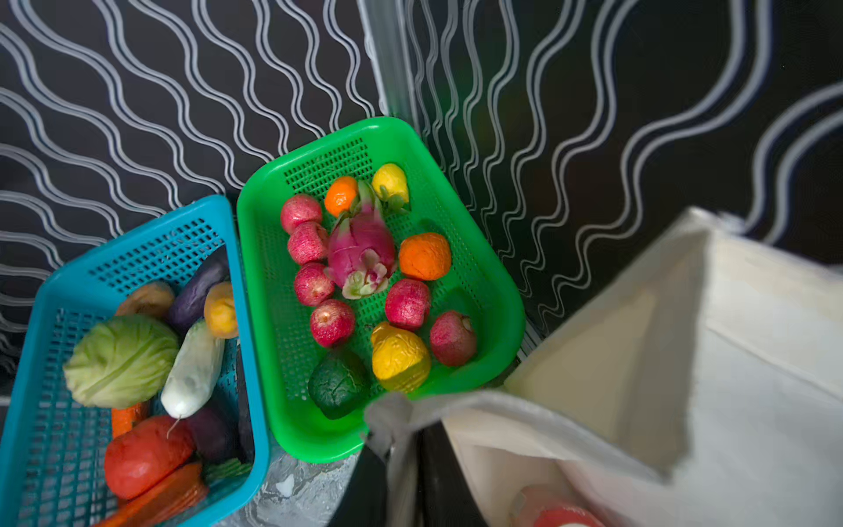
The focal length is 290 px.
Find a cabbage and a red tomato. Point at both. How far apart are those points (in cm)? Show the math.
Cabbage: pixel (118, 366), depth ≈ 32.5 cm
Red tomato: pixel (145, 454), depth ≈ 30.1 cm
Difference across the image ≈ 9.1 cm
Depth difference = 32.5 - 30.1 = 2.4 cm
Straight-line distance = sqrt(difference across the image^2 + depth difference^2) = sqrt(9.1^2 + 2.4^2) = 9.4 cm
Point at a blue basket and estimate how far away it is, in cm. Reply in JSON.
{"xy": [57, 434], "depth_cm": 32.2}
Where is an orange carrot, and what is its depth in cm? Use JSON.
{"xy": [127, 418], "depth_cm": 35.8}
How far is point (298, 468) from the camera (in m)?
0.337
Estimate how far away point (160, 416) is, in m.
0.329
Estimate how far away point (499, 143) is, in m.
0.272
